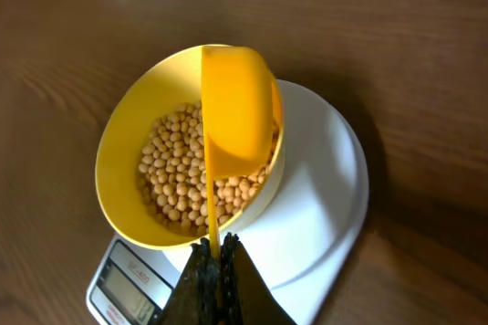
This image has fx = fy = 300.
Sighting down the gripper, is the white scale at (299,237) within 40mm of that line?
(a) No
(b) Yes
(a)
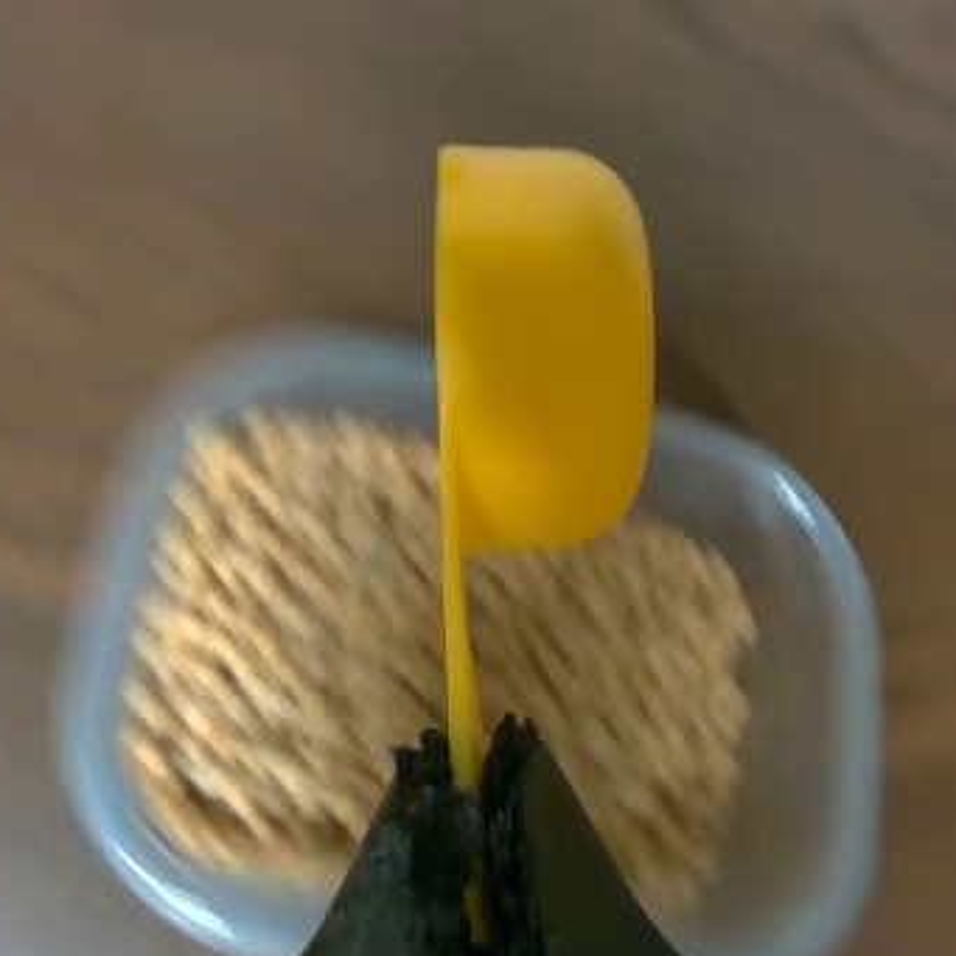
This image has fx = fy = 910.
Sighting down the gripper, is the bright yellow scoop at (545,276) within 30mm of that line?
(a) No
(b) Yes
(a)
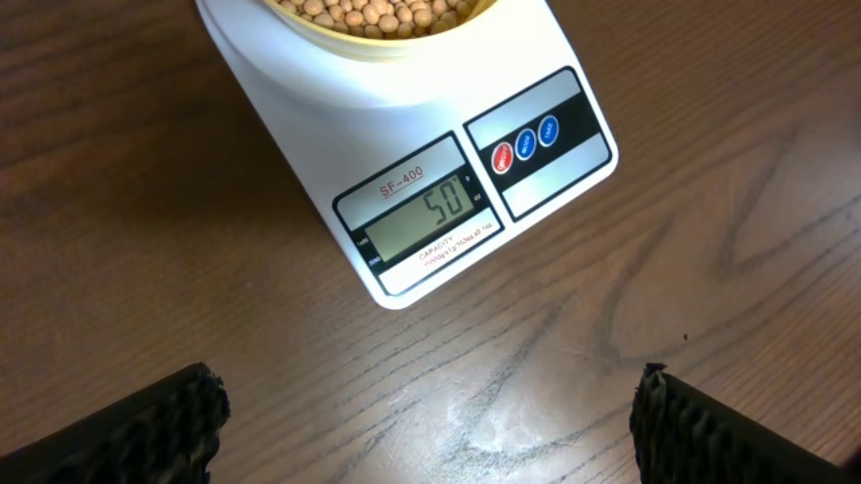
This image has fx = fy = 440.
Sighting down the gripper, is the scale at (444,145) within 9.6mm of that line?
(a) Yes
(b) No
(b)
